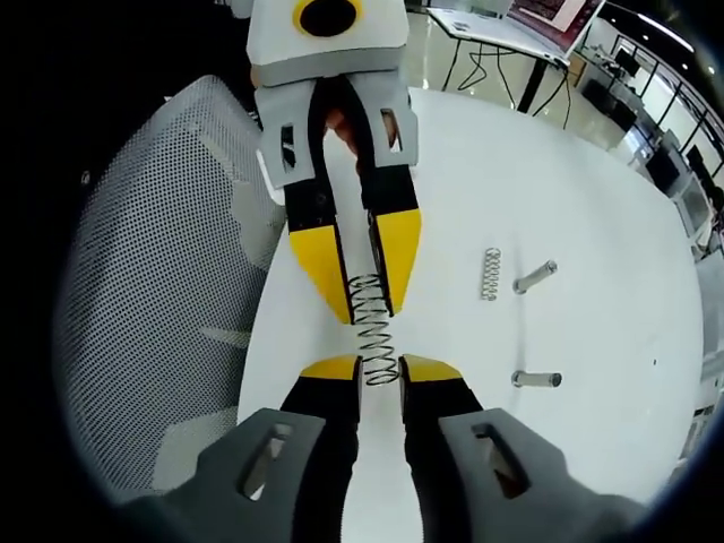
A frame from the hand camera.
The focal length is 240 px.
(1) Which is closest to the camera between the spot at x=218, y=224 and the spot at x=516, y=220?
Solution: spot at x=218, y=224
(2) Which is closest to the camera between the spot at x=200, y=294 and the spot at x=569, y=265?
Solution: spot at x=200, y=294
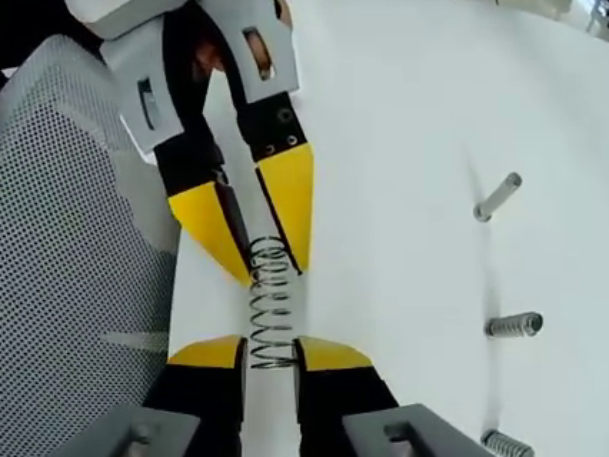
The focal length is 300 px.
(3) Which is closest to the camera between the spot at x=352, y=214 and the spot at x=445, y=353?
Solution: spot at x=445, y=353
(4) Which is closest to the camera between the bare pin at pixel x=496, y=196 and the spot at x=412, y=56?
Solution: bare pin at pixel x=496, y=196
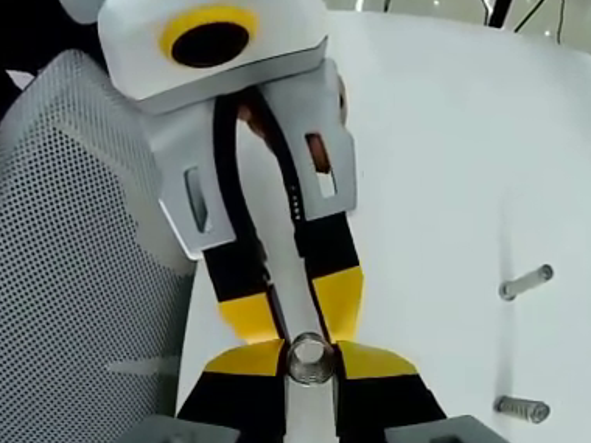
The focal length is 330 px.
(5) Which is closest to the camera between the spot at x=486, y=83 and the spot at x=55, y=89?
Solution: spot at x=55, y=89
(6) Which is closest to the camera between the spot at x=311, y=50 and the spot at x=416, y=260?
Solution: spot at x=311, y=50
